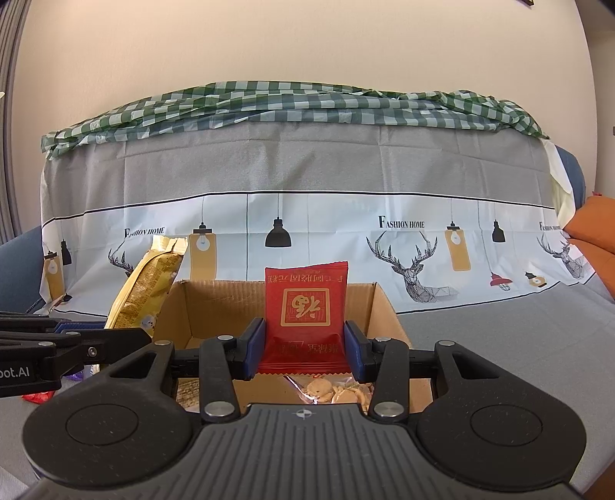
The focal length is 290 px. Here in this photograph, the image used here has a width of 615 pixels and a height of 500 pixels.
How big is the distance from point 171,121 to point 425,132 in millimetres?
628

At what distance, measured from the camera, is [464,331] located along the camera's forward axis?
0.448 meters

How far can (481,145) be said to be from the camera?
0.674m

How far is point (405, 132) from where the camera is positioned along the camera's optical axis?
25.35 inches

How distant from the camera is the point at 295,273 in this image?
0.165m

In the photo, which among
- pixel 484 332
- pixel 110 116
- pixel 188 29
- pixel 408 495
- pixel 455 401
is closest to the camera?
pixel 408 495

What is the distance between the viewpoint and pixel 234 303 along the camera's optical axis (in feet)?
1.244

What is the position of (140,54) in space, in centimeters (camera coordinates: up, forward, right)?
(62.4, 60.7, -50.3)

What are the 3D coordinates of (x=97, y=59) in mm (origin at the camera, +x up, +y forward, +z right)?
(647, 573, -671)

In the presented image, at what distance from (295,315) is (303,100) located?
1.954 feet

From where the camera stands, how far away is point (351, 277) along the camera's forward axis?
0.614 metres

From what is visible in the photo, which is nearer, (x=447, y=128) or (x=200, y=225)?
(x=200, y=225)

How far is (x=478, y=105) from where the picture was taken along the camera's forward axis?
2.170ft

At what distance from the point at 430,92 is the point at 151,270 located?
830 millimetres

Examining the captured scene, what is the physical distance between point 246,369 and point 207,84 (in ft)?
2.720

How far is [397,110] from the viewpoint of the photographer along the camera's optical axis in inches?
24.89

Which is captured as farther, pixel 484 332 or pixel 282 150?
pixel 282 150

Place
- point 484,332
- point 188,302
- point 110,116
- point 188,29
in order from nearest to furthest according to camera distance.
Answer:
point 188,302
point 484,332
point 110,116
point 188,29

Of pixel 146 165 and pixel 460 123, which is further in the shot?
pixel 460 123

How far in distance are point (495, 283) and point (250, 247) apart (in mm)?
595

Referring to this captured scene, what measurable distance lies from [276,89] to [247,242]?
439 mm

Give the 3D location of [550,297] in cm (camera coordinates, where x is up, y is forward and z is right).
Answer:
(-9.6, 50.6, 59.8)

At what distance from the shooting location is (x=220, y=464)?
38 mm
